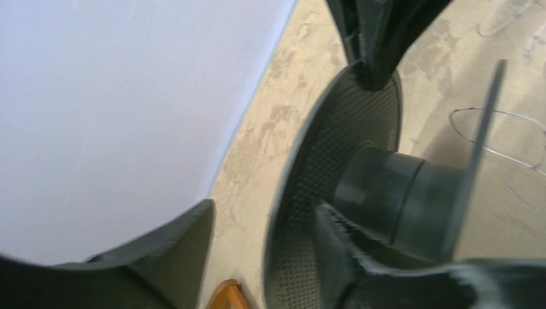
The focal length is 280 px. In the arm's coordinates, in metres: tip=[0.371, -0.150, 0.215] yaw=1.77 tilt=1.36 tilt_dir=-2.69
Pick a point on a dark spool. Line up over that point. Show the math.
Dark spool: pixel (322, 161)
Spot straight below the gripper: (419, 236)
Offset right in the image ≈ 0.027 m (as if seen from straight overhead; perspective puts the point's pixel left of the landing spot)
Offset up in the image ≈ 0.021 m
Image right, in the arm's axes = (cos(yaw), sin(yaw)) = (cos(1.77), sin(1.77)) = (-0.198, 0.980)
Image up, in the arm's axes = (-sin(yaw), cos(yaw)) = (-0.980, -0.198)
Move = offset right · image right + offset up · image up = 0.027 · (-0.198, 0.980) + 0.021 · (-0.980, -0.198) = (-0.026, 0.022) m
Target = tip + move = (0.371, -0.150) + (-0.026, 0.022) = (0.345, -0.128) m
Distance to move = √((-0.026)² + 0.022²) = 0.034 m
Lined up before the move (within 0.02 m)? 0.034 ≥ 0.02, so no
